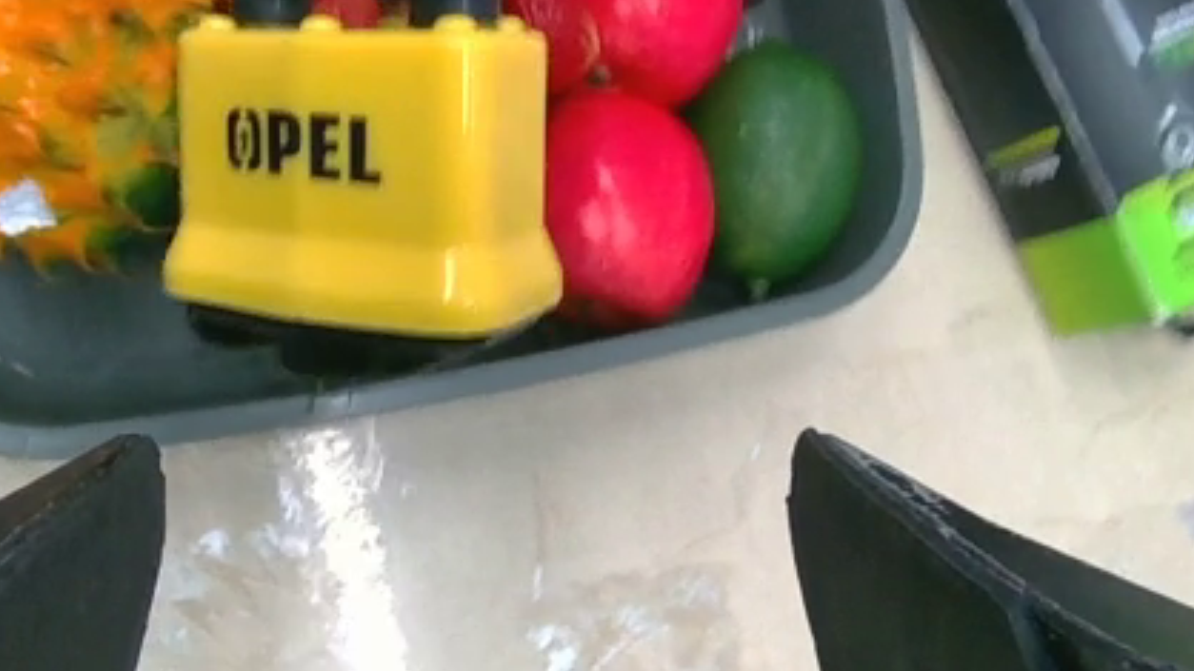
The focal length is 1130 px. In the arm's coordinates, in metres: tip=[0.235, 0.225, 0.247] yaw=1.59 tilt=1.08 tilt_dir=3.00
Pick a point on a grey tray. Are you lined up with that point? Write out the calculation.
Grey tray: at (9, 361)
Spot straight below the gripper: (276, 501)
Gap right in the picture ≈ -0.086 m
Gap up in the picture ≈ 0.043 m
Picture right, in the arm's axes = (cos(yaw), sin(yaw)) = (cos(1.59), sin(1.59)) = (-0.019, 1.000)
Picture up, in the arm's axes = (-sin(yaw), cos(yaw)) = (-1.000, -0.019)
Move = gap right * picture right + gap up * picture up = -0.086 * (-0.019, 1.000) + 0.043 * (-1.000, -0.019) = (-0.041, -0.087) m
Goal = tip + move = (0.235, 0.225) + (-0.041, -0.087) = (0.194, 0.138) m
Length of the move = sqrt((-0.041)^2 + (-0.087)^2) = 0.096 m
Lined up (within 0.02 m)? 0.096 >= 0.02, so no
